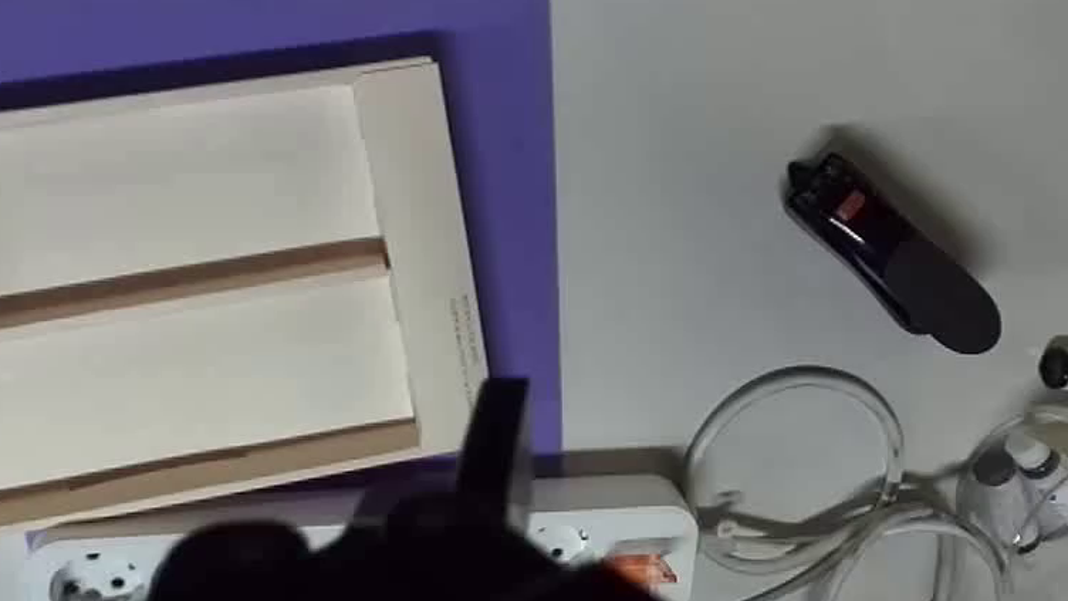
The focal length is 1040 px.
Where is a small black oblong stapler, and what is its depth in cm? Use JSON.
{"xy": [891, 255], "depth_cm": 50.5}
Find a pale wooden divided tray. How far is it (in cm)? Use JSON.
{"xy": [428, 212], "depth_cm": 47.1}
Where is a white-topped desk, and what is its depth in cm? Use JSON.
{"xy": [700, 57], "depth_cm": 49.0}
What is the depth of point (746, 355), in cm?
55.4
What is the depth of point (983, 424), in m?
0.612
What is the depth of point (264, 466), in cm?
48.9
